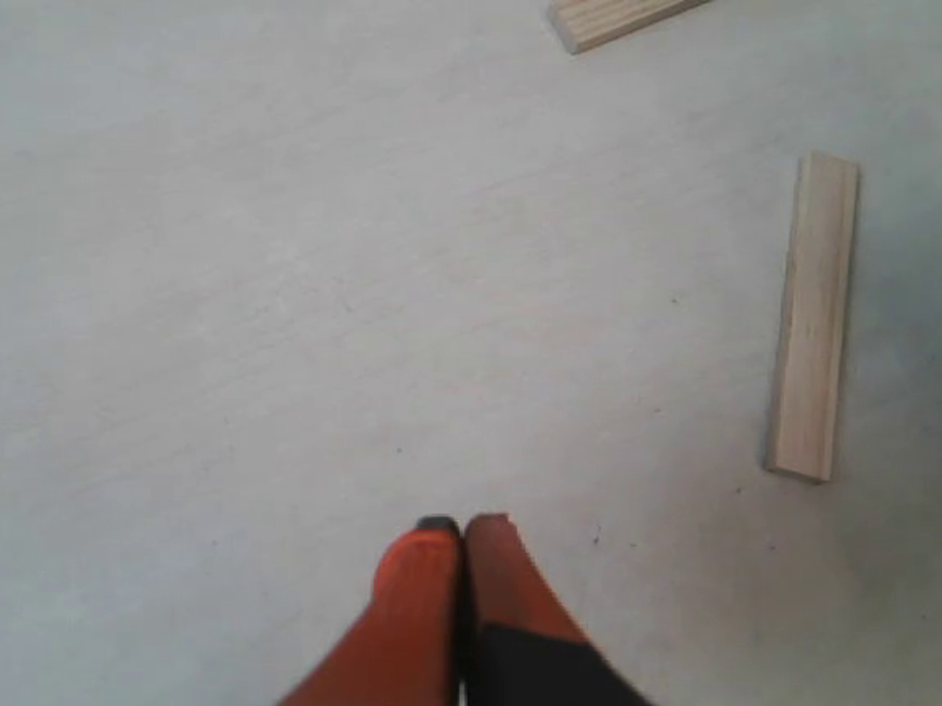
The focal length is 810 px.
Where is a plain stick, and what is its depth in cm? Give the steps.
Pixel: (809, 315)
Edge pixels: (781, 313), (847, 320)
Apparent span = √((847 - 781)² + (320 - 313)²) = 66 px
True span ≈ 1.9 cm
Depth = focal length · true span / apparent span = 810 · 1.9 / 66 = 23.3 cm
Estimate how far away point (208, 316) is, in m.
0.226
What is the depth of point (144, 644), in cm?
20.1
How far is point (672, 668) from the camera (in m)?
0.216
